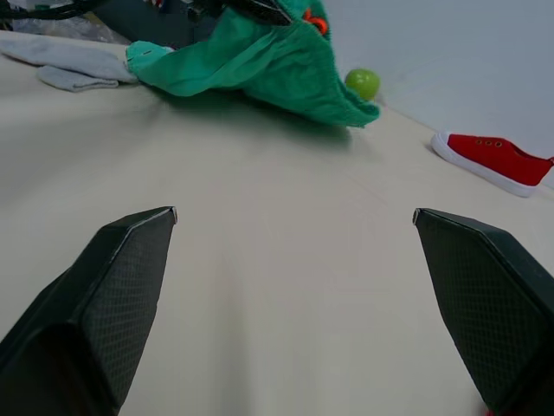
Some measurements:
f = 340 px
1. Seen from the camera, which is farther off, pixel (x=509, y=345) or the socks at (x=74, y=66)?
socks at (x=74, y=66)
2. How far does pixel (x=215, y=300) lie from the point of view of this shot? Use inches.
7.7
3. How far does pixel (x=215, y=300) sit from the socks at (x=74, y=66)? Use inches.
16.1
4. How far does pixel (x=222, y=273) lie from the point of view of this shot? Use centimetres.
21.5
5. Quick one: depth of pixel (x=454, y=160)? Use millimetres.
545
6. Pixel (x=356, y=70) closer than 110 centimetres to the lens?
Yes
